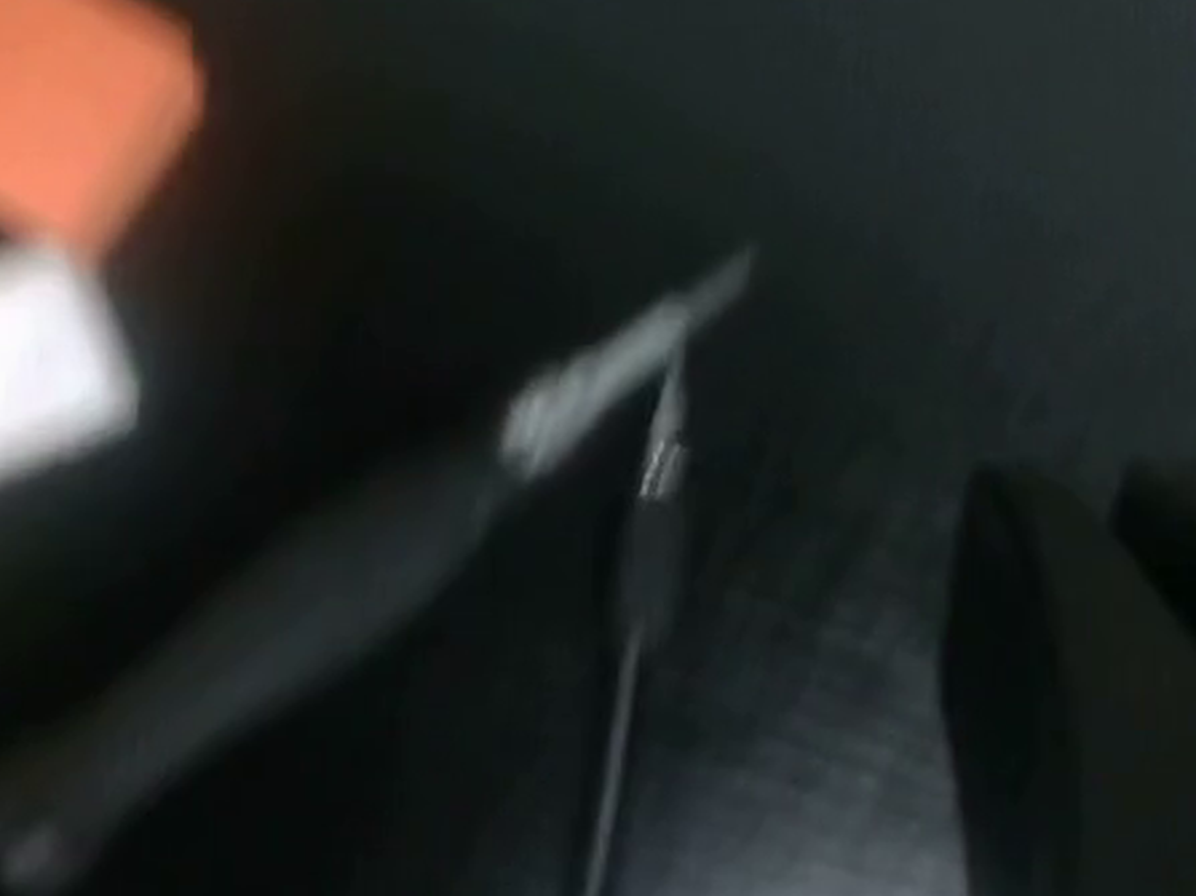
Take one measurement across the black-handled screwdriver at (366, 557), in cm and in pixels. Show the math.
Actual size: about 2.1 cm
Opposite edges: (329, 509), (413, 617)
Apparent size = sqrt((413 - 329)^2 + (617 - 509)^2) = 137 px
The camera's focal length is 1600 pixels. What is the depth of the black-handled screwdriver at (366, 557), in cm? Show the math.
Distance = focal length * actual size / apparent size = 1600 * 2.1 / 137 = 24.5 cm
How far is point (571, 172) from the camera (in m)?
0.258
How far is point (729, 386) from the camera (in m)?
0.258
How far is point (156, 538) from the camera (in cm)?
24.2
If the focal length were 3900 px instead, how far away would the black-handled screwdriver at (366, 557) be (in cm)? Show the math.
Distance = focal length * actual size / apparent size = 3900 * 2.1 / 137 = 59.8 cm
